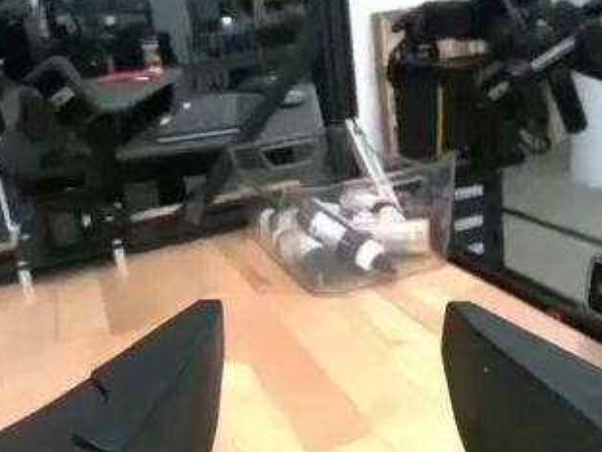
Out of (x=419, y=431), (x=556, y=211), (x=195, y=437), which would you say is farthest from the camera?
(x=556, y=211)

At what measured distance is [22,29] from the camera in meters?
0.579

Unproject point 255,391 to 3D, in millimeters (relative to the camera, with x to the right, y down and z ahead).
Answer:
(-33, 118, 448)

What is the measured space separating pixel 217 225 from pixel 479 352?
692 millimetres

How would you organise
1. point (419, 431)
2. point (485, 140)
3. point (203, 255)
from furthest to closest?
point (485, 140) → point (203, 255) → point (419, 431)

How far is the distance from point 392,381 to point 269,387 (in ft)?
0.289

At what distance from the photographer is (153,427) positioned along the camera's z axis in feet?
0.216

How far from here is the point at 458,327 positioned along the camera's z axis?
10.0cm

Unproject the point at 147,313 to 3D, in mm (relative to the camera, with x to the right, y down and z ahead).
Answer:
(-146, 83, 585)

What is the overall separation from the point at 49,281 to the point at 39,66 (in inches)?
9.68

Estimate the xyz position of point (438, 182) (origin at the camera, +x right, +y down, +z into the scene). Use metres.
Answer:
(0.131, -0.042, 0.606)

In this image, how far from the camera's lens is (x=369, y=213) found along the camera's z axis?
1.961 ft

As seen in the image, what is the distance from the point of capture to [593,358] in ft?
1.462

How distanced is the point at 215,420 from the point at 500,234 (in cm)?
87.7

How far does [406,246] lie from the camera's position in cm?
60.7

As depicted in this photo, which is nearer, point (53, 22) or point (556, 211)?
point (53, 22)

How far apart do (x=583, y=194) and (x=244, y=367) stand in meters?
3.104

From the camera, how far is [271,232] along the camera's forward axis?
2.240 feet

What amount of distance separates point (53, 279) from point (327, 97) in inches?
15.40

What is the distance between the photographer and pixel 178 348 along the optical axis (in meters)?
0.083

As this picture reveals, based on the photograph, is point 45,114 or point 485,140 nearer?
point 45,114

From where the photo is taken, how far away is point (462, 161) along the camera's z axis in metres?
0.896

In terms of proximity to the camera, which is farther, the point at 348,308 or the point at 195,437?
the point at 348,308
